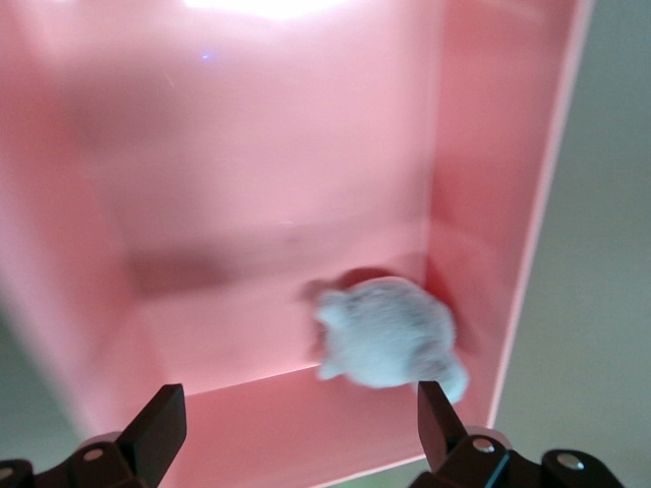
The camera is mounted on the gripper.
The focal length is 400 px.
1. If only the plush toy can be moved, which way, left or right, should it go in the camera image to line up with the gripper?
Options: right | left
left
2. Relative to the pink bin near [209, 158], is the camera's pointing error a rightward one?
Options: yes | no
yes
